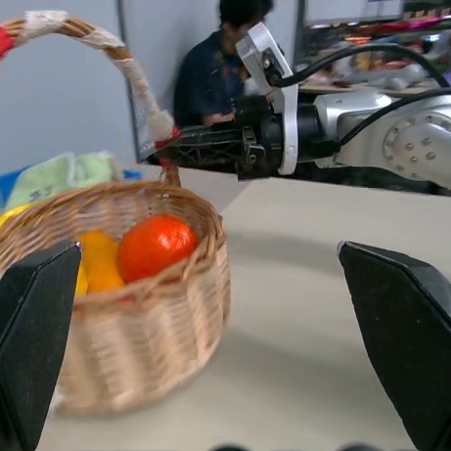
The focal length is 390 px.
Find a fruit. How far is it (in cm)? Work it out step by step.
Position in the image: (161, 240)
Opposite edges: (117, 265), (188, 225)
Size in the image = sqrt((188 - 117)^2 + (265 - 225)^2) = 81 px
Physical size: about 7.0 cm
Depth = focal length * physical size / size in the image = 390 * 7.0 / 81 = 33.7 cm
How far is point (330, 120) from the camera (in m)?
0.31
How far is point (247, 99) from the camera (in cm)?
33.0
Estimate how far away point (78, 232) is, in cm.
39.4
